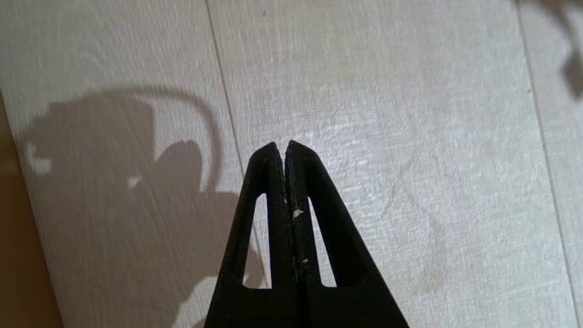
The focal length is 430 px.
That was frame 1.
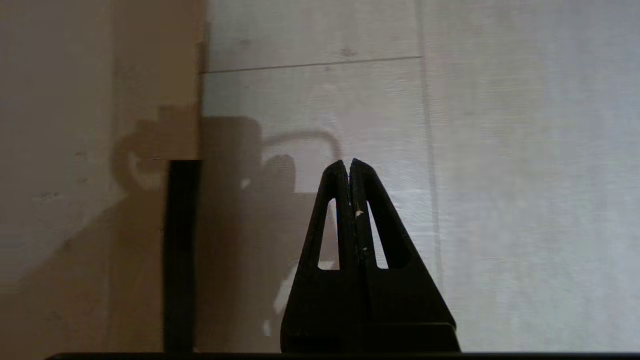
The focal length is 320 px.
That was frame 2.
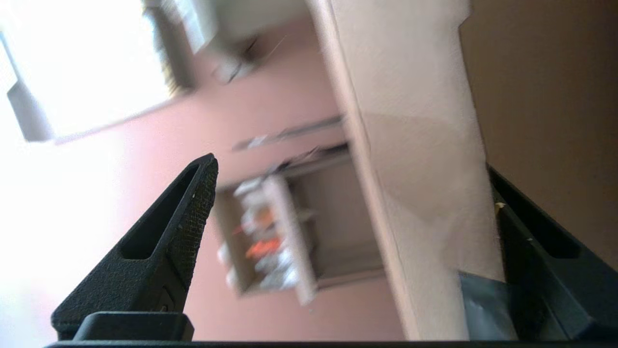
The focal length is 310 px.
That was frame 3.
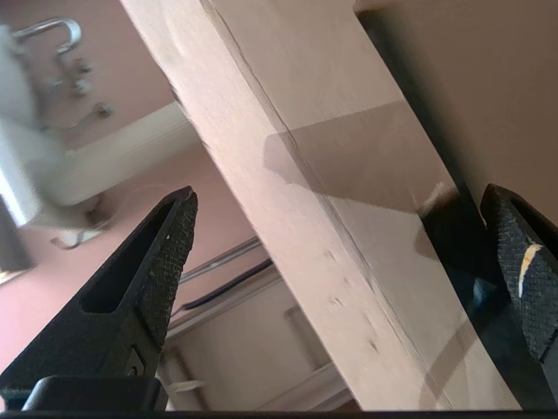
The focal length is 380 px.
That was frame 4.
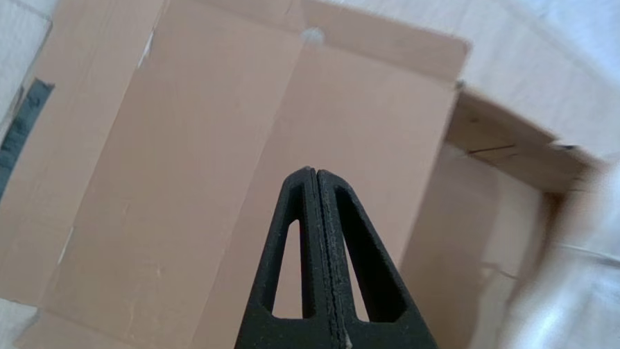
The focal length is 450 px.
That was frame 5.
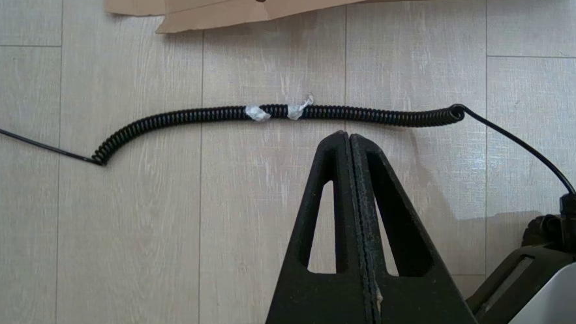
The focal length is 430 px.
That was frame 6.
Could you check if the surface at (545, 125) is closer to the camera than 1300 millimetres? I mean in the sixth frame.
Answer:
yes
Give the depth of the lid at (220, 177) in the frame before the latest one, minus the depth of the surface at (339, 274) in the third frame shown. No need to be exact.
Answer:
-923 millimetres
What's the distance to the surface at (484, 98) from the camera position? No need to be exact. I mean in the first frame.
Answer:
323 millimetres
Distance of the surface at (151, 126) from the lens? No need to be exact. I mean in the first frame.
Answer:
283 millimetres
